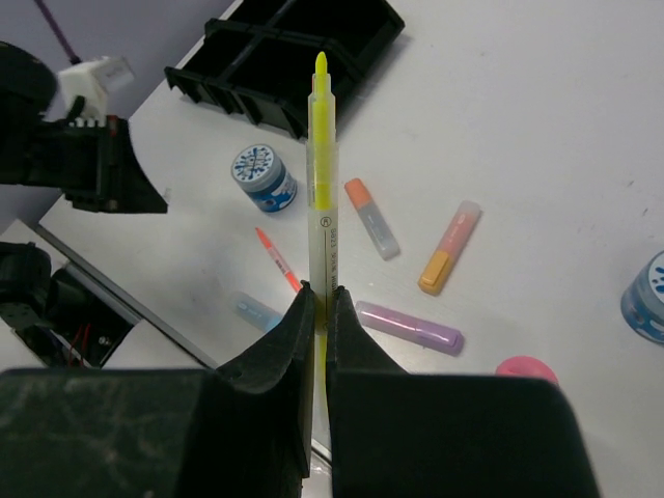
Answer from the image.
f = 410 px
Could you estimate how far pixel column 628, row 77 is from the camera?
49.4 cm
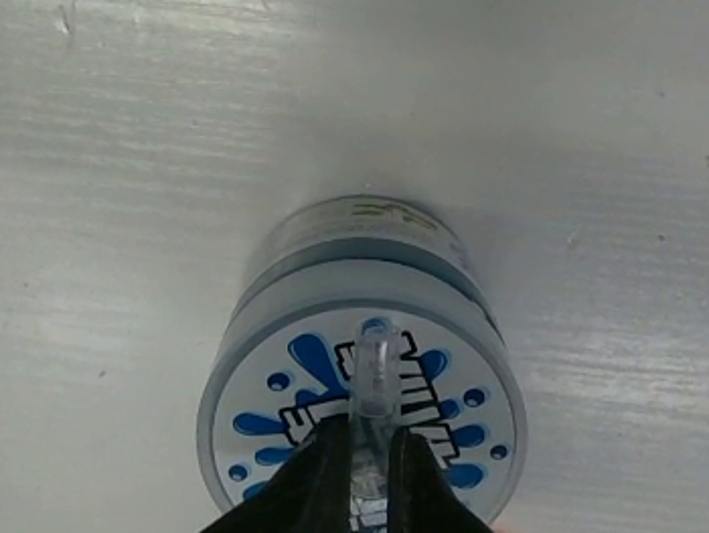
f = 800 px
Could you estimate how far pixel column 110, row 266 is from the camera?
21.1 cm
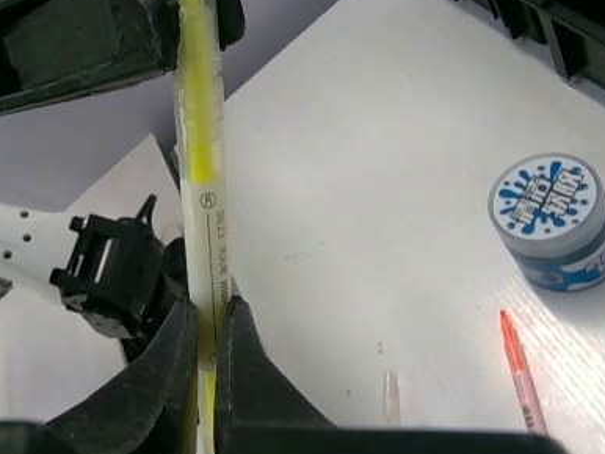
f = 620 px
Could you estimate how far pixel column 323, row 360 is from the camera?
48.7 cm
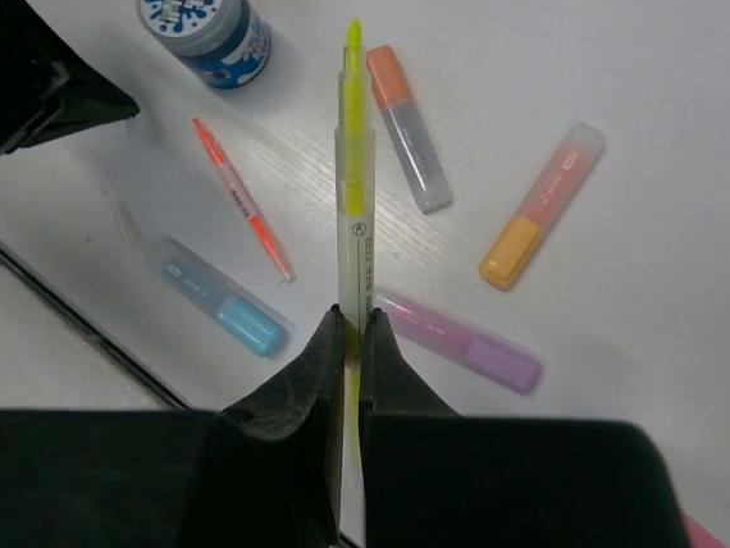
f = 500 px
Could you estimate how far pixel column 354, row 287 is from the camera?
13.7 cm
